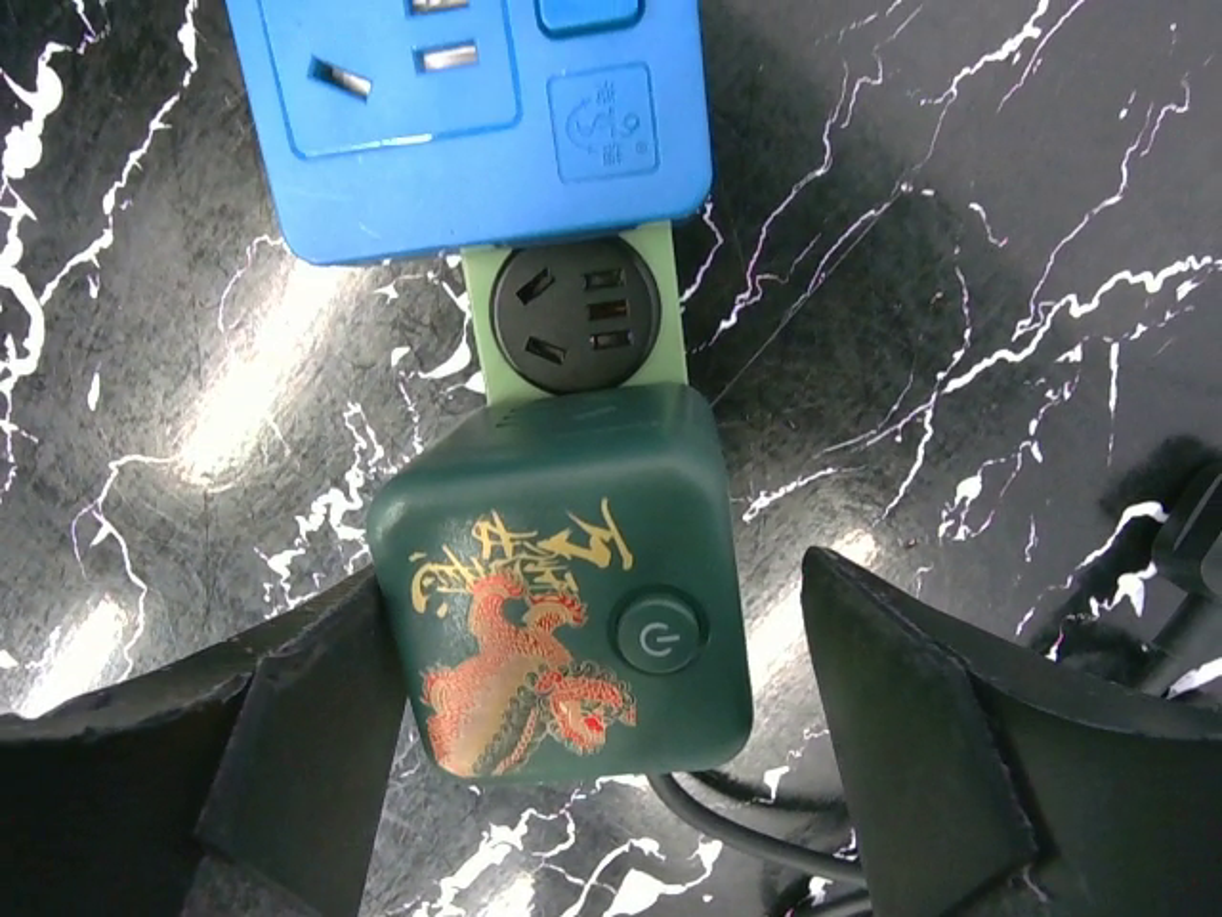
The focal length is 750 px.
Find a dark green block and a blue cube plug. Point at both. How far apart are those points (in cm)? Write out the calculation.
Dark green block: at (566, 514), depth ≈ 10.7 cm
Blue cube plug: at (426, 125), depth ≈ 9.4 cm
Gap across the image ≈ 5.3 cm
Depth gap = 10.7 − 9.4 = 1.3 cm
Distance = √(gap across the image² + depth gap²) = √(5.3² + 1.3²) = 5.5 cm
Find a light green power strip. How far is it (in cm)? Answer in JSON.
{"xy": [503, 383], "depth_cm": 15.8}
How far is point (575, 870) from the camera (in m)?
0.24
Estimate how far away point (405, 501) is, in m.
0.11
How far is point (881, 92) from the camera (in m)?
0.17
